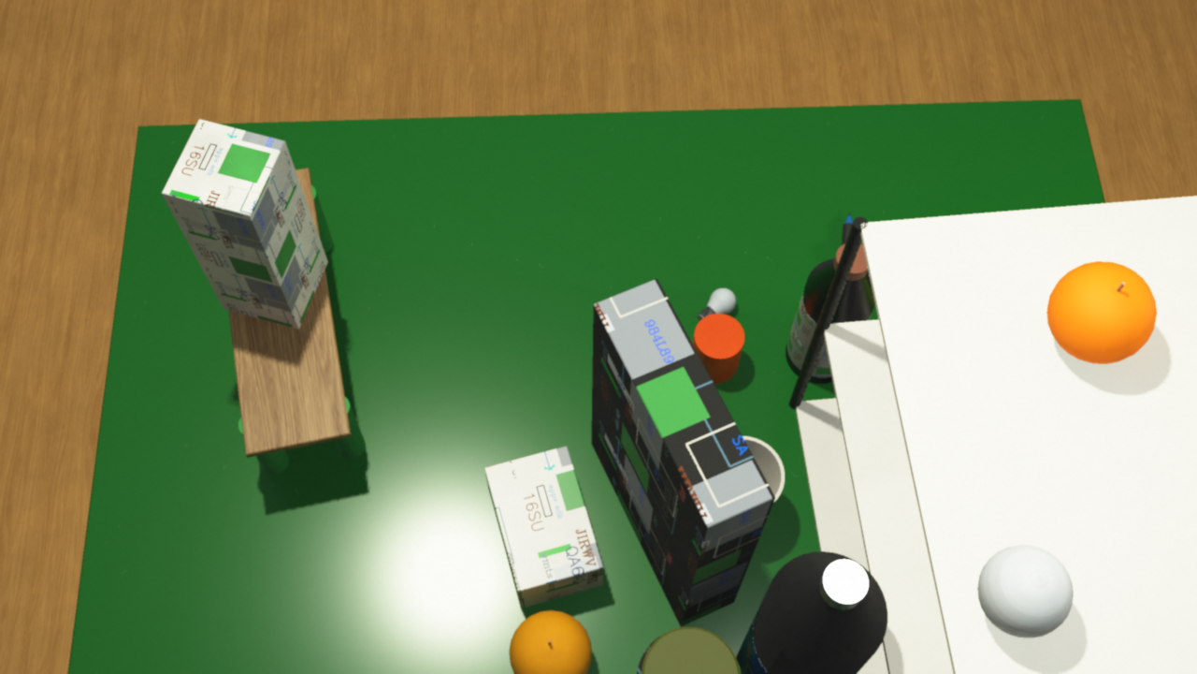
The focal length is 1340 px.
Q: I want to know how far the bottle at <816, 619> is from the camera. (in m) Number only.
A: 0.913
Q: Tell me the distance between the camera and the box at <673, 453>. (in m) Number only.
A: 0.949
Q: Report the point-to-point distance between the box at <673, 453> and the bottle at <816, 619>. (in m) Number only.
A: 0.150
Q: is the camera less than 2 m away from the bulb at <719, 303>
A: Yep.
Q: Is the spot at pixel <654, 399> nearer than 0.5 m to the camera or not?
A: Nope.
